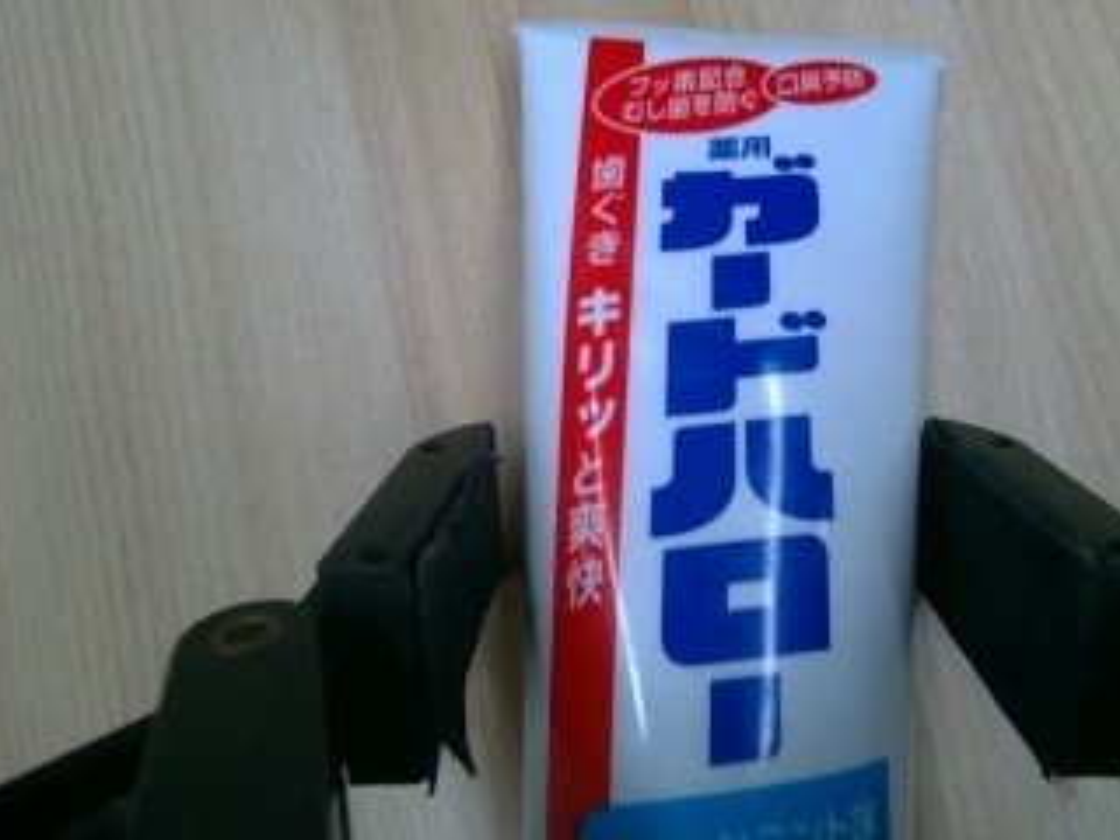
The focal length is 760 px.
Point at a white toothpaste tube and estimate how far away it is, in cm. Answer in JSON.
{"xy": [729, 148], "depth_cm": 9.6}
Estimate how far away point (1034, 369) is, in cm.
11.0
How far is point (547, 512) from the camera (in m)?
0.086
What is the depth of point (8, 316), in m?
0.112
